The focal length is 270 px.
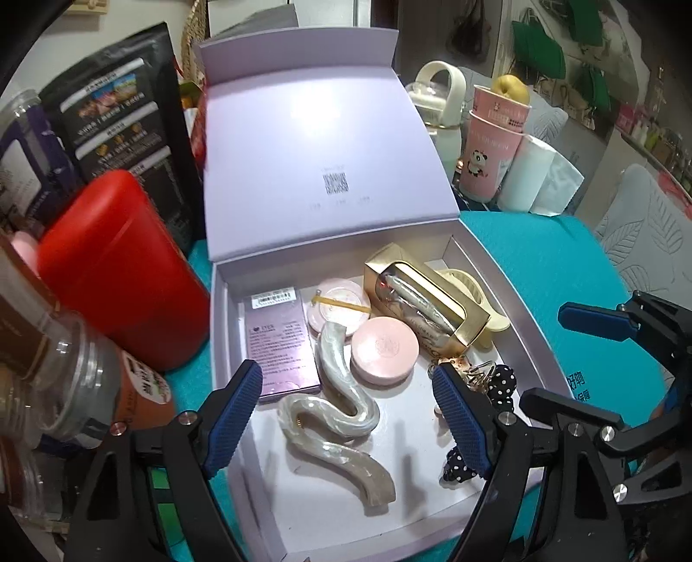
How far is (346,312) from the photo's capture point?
0.215m

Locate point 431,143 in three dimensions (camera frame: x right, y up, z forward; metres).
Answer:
(0.089, 0.152, 0.230)

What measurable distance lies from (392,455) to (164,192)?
0.976 ft

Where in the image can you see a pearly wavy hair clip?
[341, 402]

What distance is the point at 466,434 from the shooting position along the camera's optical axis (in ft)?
0.247

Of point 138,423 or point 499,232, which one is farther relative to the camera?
point 499,232

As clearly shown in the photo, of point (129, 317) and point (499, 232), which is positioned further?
point (499, 232)

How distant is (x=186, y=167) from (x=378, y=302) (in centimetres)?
23.0

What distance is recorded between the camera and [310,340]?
208mm

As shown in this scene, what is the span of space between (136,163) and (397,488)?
1.104 feet

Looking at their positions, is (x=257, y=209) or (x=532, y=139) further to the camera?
(x=532, y=139)

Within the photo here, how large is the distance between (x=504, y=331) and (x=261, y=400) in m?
0.203

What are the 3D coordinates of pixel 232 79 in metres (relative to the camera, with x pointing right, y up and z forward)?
(-0.127, 0.242, 0.209)

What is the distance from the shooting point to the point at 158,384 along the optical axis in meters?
0.152

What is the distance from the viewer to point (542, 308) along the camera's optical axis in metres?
0.233

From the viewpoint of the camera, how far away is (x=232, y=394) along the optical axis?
0.088 m

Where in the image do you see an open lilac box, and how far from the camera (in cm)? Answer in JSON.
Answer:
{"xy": [332, 173], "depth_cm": 20.9}

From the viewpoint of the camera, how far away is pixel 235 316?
213mm

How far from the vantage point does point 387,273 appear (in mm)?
199
